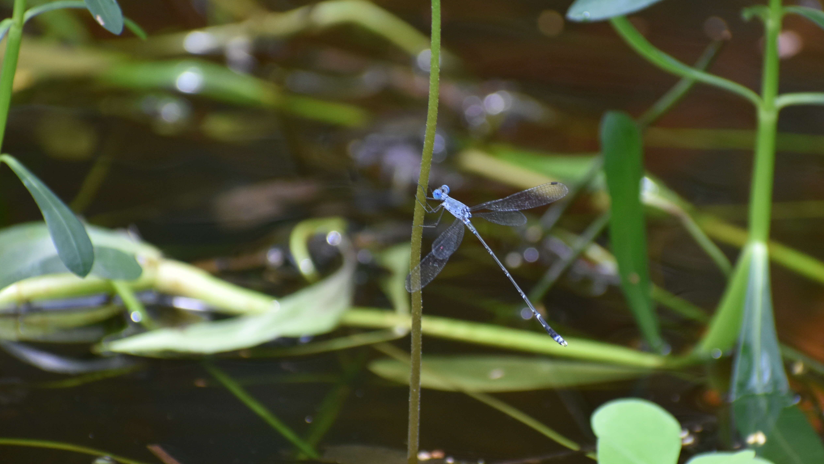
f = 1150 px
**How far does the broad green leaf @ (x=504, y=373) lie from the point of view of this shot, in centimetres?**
25.7 centimetres from the camera.

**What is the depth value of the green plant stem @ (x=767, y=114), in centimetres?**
Roughly 25.0 centimetres from the viewpoint.

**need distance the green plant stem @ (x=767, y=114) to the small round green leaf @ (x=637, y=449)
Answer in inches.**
Looks like 3.2 inches.

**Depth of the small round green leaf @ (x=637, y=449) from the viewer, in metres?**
It's 0.225 metres away.

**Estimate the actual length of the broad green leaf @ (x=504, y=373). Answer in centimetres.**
My estimate is 6.2 centimetres.

